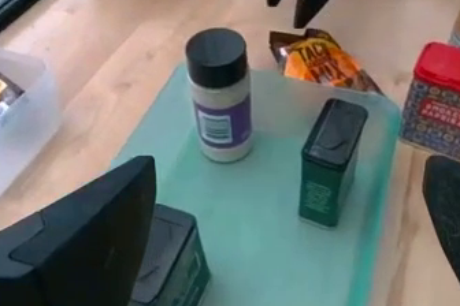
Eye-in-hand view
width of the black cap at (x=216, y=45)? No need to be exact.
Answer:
Somewhere near 0.04 meters.
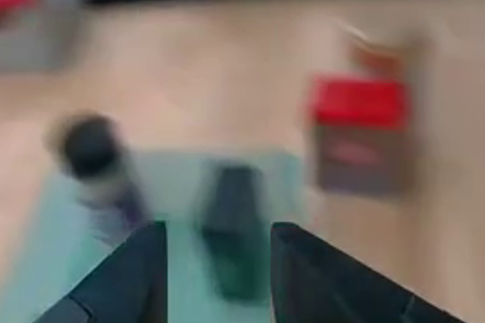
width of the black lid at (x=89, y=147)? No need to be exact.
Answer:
Somewhere near 0.04 meters.
